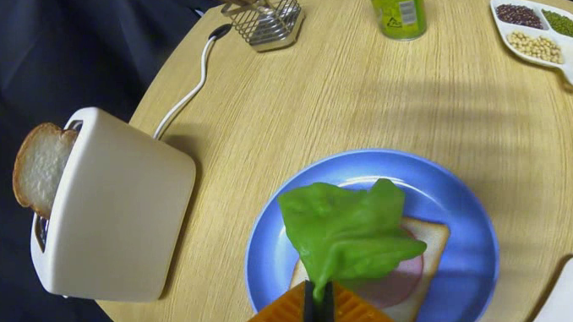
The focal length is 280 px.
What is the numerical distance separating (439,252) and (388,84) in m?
0.205

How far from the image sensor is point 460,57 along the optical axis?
0.820 ft

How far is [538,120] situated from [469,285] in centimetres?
19.0

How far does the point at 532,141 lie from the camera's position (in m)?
0.180

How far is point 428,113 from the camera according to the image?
24.3cm

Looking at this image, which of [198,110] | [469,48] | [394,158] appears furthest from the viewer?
[198,110]

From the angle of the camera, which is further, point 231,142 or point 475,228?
point 231,142

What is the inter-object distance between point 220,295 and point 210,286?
1.8 centimetres

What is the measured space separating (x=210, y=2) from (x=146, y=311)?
98.3 cm

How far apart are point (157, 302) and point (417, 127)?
0.401 metres

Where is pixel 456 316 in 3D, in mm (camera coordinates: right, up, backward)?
(122, -132, -144)

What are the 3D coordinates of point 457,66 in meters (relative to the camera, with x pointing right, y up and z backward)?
(0.184, 0.124, -0.248)

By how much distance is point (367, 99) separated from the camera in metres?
0.283

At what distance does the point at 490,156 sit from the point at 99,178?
358 millimetres

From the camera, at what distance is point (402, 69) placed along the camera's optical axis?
10.99 inches

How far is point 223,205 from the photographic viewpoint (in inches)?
12.20

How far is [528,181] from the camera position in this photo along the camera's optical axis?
170 millimetres

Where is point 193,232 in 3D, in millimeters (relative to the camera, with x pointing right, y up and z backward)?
(-115, -98, -314)

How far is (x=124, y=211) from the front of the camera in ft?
0.806

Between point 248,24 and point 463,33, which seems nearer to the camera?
point 463,33

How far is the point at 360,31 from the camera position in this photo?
13.26 inches

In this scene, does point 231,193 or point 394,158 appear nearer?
point 394,158

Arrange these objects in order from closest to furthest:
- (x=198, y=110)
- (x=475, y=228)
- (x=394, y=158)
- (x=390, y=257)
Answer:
1. (x=390, y=257)
2. (x=475, y=228)
3. (x=394, y=158)
4. (x=198, y=110)
